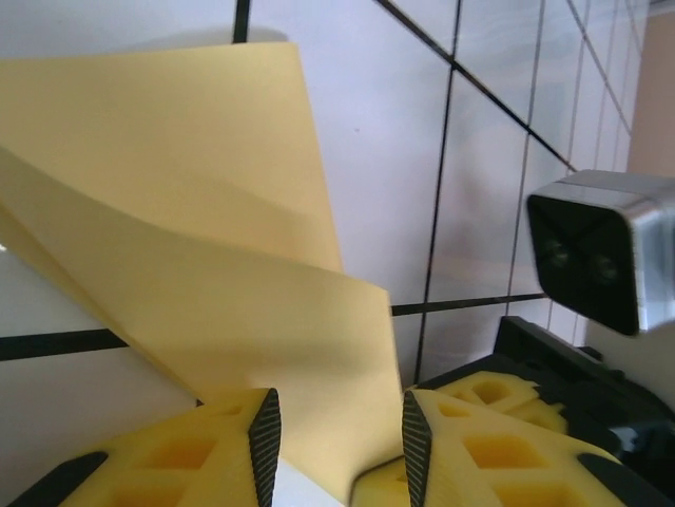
additional distance the spot at pixel (587, 120) beyond the spot at pixel (72, 429) (millimeters): 276
depth reading for the spot at pixel (488, 97) (millimeters): 197
real distance the spot at pixel (488, 97) to the spot at pixel (285, 306) (millimeters): 155
the spot at pixel (137, 400) or the spot at pixel (477, 89) in front: spot at pixel (137, 400)
the spot at pixel (285, 306) z distance from camera (millimeters): 103
estimated depth of the spot at pixel (278, 208) (millimeters): 106
Euclidean the spot at pixel (477, 89)–the spot at pixel (587, 120) (millimeters): 228
straight-line distance the spot at pixel (278, 208) to the spot at pixel (72, 429) (millimeters): 63
